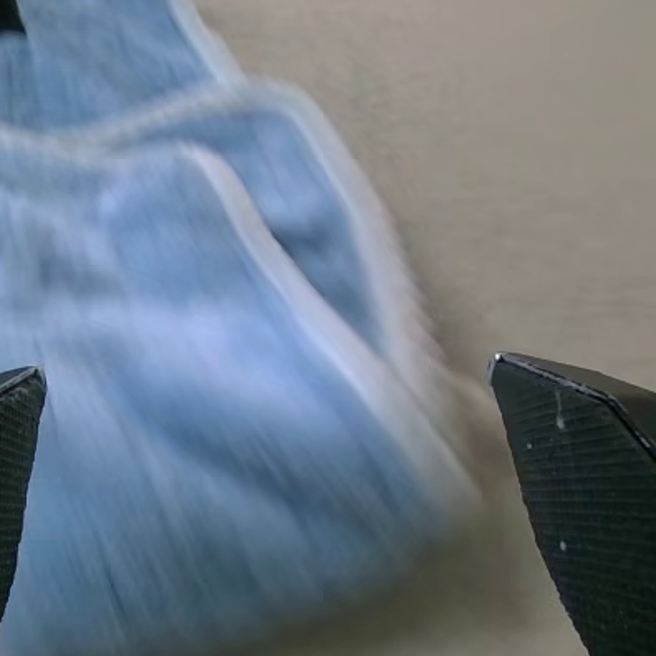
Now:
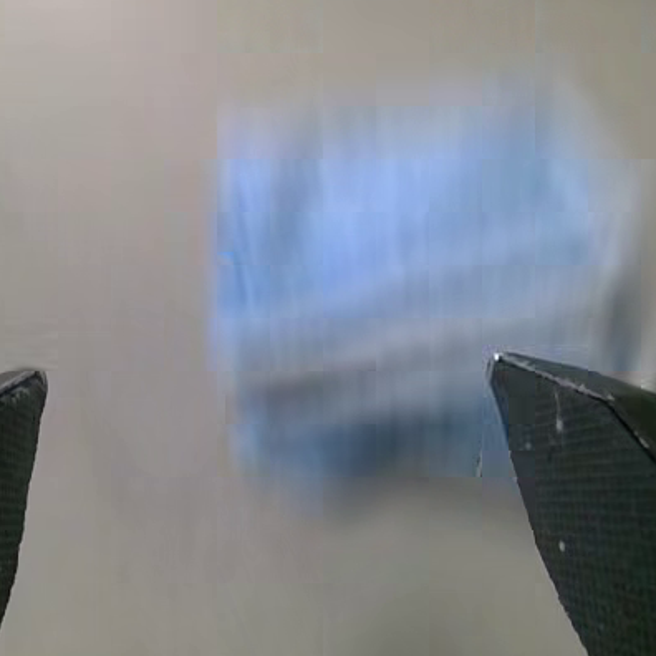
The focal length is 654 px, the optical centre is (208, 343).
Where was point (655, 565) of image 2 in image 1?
on the gripper
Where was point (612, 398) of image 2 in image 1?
on the gripper
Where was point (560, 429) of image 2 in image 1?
on the gripper
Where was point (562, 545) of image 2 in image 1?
on the gripper
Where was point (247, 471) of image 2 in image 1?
hidden
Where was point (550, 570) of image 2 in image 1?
on the gripper
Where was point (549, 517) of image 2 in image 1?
on the gripper
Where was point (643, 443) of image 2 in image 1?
on the gripper
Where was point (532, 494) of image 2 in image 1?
on the gripper
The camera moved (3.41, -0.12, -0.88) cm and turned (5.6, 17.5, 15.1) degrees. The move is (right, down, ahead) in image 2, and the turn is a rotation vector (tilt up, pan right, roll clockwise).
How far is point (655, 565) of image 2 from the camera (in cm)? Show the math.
Same point in image 1: it moves with the camera, so can't triangulate
Depth ≈ 6.6 cm
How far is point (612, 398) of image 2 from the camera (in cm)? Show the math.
Same point in image 1: it moves with the camera, so can't triangulate
Depth ≈ 7.5 cm
